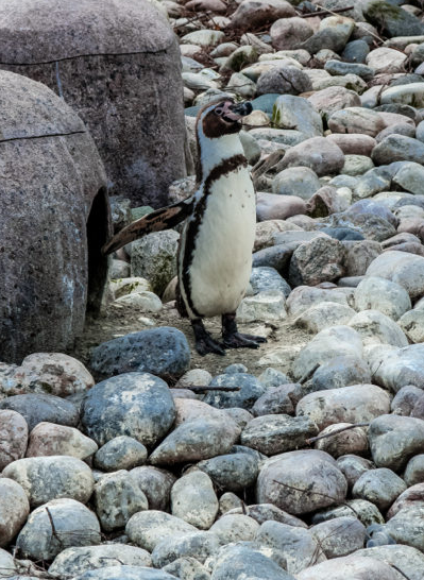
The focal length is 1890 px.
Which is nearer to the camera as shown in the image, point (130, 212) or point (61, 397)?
point (61, 397)

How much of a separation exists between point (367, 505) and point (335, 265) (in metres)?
3.98

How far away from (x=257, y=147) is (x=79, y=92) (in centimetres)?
239

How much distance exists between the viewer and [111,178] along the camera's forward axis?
35.4 feet

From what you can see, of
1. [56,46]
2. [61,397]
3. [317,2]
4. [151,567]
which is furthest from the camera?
[317,2]

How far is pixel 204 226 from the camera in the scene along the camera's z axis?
799cm

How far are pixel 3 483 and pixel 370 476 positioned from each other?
3.92 feet

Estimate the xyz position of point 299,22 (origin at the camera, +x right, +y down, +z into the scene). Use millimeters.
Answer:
(792, -2430, 17254)

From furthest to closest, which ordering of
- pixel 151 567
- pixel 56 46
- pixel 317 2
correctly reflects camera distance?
pixel 317 2
pixel 56 46
pixel 151 567

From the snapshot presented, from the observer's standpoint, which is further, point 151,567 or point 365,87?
point 365,87

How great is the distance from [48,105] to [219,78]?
26.9 ft

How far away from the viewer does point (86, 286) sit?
771 cm

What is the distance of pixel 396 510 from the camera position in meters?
5.54

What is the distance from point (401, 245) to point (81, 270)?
106 inches

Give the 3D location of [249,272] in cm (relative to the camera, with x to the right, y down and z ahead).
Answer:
(17, -8, 843)

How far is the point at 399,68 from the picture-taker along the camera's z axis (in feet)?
51.5

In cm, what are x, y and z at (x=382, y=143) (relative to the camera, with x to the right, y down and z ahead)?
(114, -98, 1268)

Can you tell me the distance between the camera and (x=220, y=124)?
7.80m

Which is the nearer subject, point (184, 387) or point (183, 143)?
point (184, 387)

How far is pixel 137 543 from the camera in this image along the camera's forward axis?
207 inches

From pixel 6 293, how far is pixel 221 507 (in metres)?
1.76

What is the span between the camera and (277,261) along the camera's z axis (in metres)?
9.69

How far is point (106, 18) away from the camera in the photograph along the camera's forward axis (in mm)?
10489
